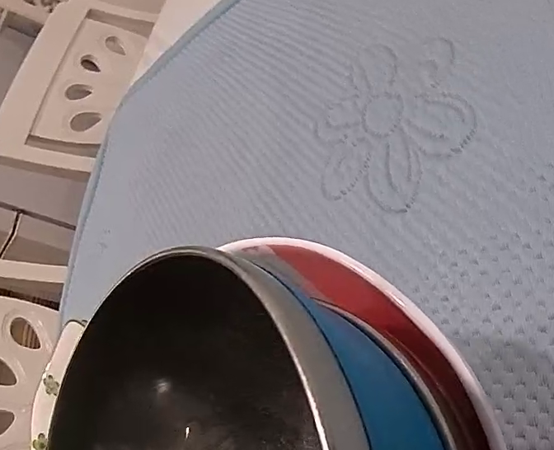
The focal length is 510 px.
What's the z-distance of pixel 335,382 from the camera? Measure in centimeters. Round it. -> 8
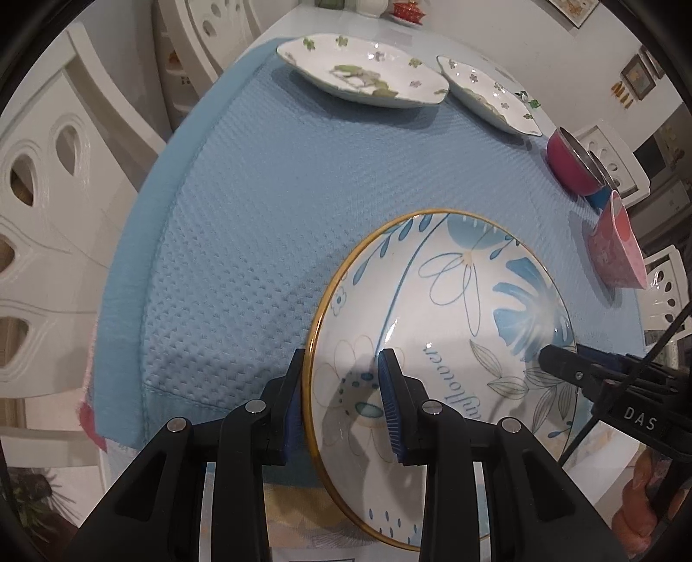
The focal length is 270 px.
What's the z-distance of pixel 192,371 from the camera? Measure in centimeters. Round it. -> 11
